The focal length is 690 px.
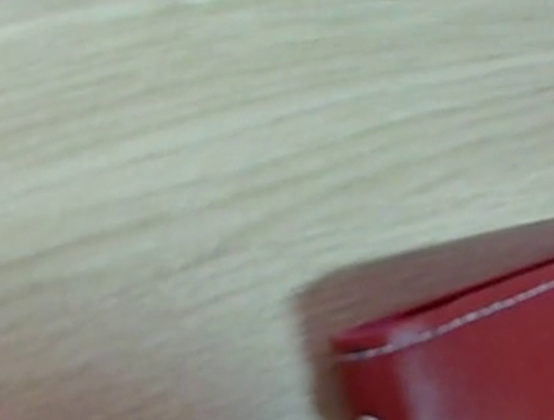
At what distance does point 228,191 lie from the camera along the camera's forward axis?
111 millimetres

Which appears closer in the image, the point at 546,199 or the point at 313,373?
the point at 313,373

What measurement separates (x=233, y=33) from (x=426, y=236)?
5.0cm

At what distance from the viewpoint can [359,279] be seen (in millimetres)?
116

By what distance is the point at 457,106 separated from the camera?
5.06 inches

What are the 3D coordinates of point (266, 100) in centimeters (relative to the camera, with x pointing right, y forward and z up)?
(-0.2, 11.5, 1.9)

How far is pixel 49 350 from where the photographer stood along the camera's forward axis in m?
0.097

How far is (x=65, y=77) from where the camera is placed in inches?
4.10

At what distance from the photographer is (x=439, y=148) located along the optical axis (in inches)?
4.95

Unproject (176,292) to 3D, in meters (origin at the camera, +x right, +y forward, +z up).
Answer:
(-0.016, 0.105, -0.012)

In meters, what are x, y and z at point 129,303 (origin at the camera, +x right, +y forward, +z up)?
(-0.023, 0.102, -0.014)

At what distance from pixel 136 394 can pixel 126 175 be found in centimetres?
3.3

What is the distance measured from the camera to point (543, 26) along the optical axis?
5.54 inches

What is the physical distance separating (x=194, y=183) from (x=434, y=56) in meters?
0.054

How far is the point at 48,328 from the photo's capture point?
0.097 meters

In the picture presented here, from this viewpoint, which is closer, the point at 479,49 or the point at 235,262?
the point at 235,262

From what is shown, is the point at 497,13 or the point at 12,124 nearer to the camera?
the point at 12,124

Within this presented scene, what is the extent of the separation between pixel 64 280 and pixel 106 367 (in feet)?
0.047

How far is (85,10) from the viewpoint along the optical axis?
0.107m
